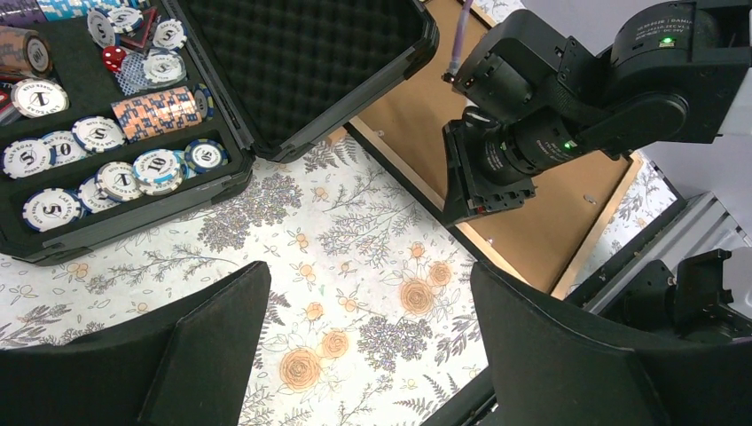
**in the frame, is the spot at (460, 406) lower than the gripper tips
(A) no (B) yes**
B

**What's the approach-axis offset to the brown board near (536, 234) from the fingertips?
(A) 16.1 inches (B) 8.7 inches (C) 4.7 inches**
B

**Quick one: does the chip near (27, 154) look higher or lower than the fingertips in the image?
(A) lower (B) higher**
B

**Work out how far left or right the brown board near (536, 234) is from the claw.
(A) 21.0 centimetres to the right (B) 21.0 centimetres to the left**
A

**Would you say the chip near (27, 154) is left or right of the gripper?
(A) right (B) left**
B

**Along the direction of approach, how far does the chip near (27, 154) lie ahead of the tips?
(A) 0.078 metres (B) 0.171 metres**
B

